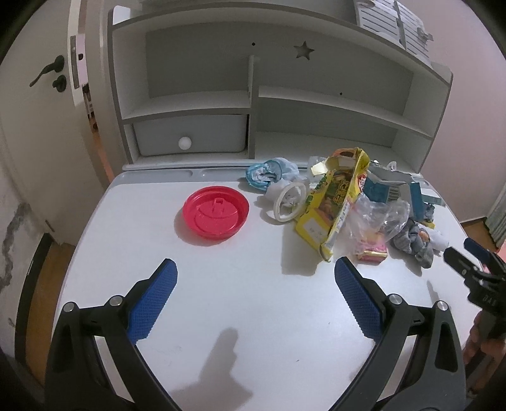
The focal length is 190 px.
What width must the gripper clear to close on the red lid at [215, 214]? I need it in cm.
8.9cm
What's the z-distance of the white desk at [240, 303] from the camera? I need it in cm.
21.3cm
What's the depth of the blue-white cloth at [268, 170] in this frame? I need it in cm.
32.0cm
